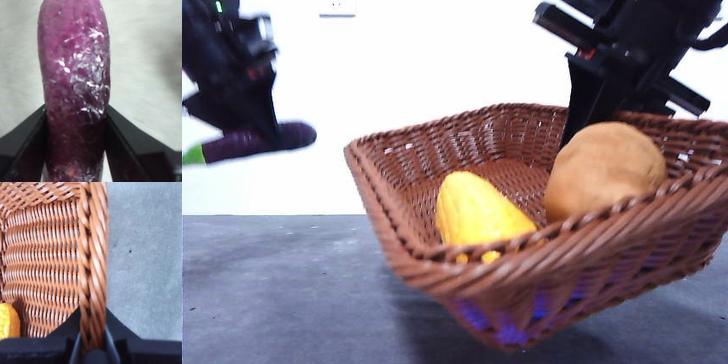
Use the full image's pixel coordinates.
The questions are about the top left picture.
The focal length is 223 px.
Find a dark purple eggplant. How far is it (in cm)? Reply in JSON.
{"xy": [72, 64], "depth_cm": 9.2}
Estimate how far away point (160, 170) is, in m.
0.061
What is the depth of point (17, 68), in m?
0.260
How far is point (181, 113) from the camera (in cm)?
29.8
